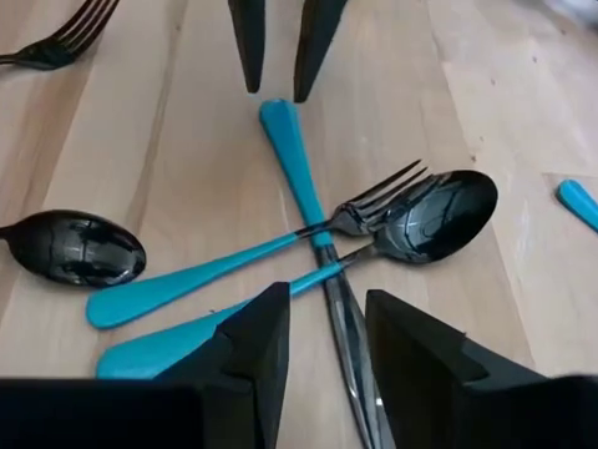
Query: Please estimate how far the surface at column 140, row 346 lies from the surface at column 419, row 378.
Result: 12.6 cm
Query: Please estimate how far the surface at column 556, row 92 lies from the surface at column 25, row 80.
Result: 35.6 cm
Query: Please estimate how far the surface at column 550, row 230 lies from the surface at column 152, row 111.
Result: 23.7 cm
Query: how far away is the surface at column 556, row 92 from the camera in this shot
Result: 30.1 cm
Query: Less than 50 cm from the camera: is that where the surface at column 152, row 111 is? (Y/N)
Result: Y
